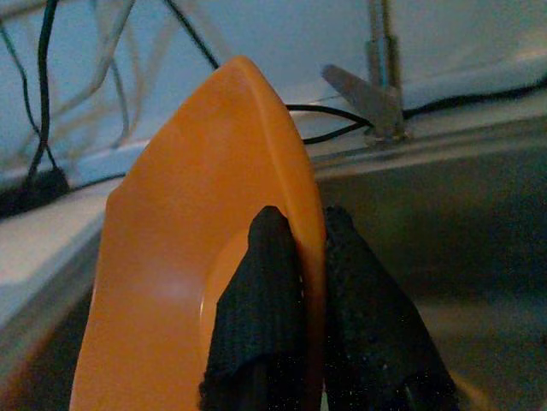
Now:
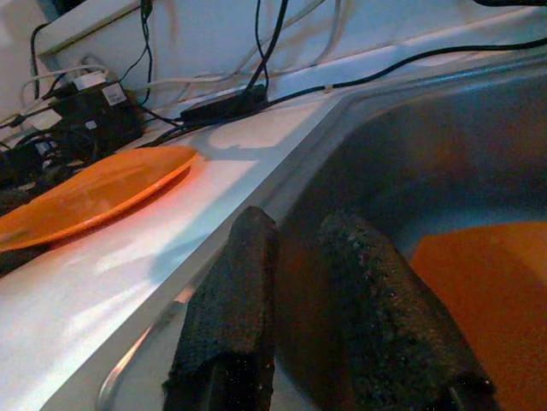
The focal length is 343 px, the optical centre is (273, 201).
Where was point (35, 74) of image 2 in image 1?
out of view
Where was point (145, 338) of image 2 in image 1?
out of view
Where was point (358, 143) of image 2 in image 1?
hidden
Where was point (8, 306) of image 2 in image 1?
out of view
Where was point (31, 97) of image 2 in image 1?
out of view
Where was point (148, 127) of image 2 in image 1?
out of view
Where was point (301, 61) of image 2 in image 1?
[100, 142]
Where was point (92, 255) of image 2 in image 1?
out of view
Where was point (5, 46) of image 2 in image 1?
out of view
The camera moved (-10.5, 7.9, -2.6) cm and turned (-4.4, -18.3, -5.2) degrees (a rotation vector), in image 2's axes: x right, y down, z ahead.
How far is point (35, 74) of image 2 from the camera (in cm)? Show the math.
Match in image 1: out of view, so can't triangulate
Depth by eye ≈ 68.6 cm
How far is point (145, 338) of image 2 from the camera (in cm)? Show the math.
Match in image 1: out of view, so can't triangulate
Depth by eye ≈ 14.3 cm
